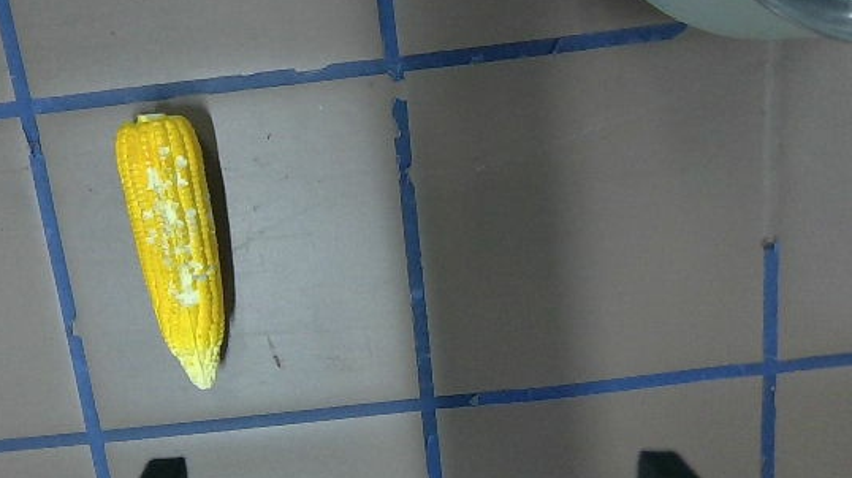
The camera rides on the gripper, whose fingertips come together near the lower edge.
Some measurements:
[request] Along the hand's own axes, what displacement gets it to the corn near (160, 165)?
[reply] 12.6 centimeters left; 5.2 centimeters up; 27.8 centimeters forward.
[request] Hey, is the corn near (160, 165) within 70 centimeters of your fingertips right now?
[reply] Yes.
